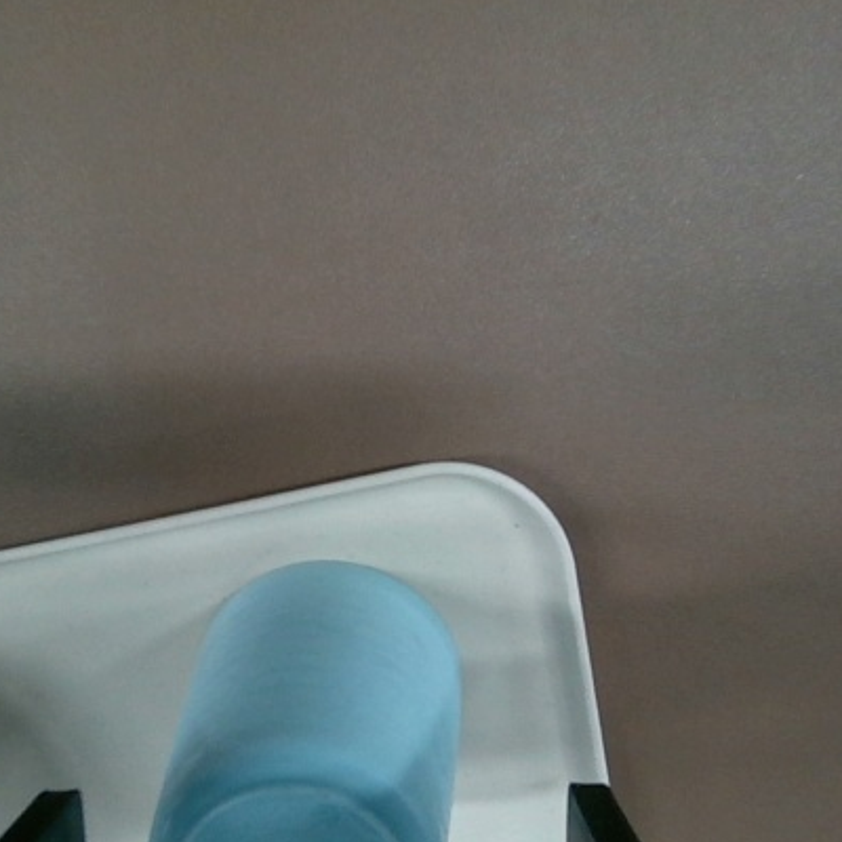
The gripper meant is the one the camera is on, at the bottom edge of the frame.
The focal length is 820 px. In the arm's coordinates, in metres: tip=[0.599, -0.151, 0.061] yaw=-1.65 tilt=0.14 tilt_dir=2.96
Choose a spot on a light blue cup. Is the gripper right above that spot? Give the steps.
Light blue cup: pixel (302, 819)
Spot straight below the gripper: (330, 801)
Error right in the image ≈ -0.003 m
Error up in the image ≈ 0.013 m (as if seen from straight overhead; perspective puts the point's pixel below the landing spot)
Image right, in the arm's axes = (cos(yaw), sin(yaw)) = (cos(-1.65), sin(-1.65)) = (-0.079, -0.997)
Image up, in the arm's axes = (-sin(yaw), cos(yaw)) = (0.997, -0.079)
Move = error right · image right + error up · image up = -0.003 · (-0.079, -0.997) + 0.013 · (0.997, -0.079) = (0.013, 0.002) m
New position = tip + move = (0.599, -0.151) + (0.013, 0.002) = (0.612, -0.149) m
Length of the move = √(0.013² + 0.002²) = 0.013 m
Lined up (within 0.02 m)? 0.013 < 0.02, so yes
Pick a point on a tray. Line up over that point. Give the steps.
Tray: pixel (22, 672)
Spot straight below the gripper: (330, 801)
Error right in the image ≈ -0.093 m
Error up in the image ≈ -0.002 m
Image right, in the arm's axes = (cos(yaw), sin(yaw)) = (cos(-1.65), sin(-1.65)) = (-0.079, -0.997)
Image up, in the arm's axes = (-sin(yaw), cos(yaw)) = (0.997, -0.079)
Move = error right · image right + error up · image up = -0.093 · (-0.079, -0.997) + (-0.002) · (0.997, -0.079) = (0.005, 0.093) m
New position = tip + move = (0.599, -0.151) + (0.005, 0.093) = (0.604, -0.058) m
Length of the move = √(0.005² + 0.093²) = 0.093 m
Lined up before the move (within 0.02 m)? 0.093 ≥ 0.02, so no
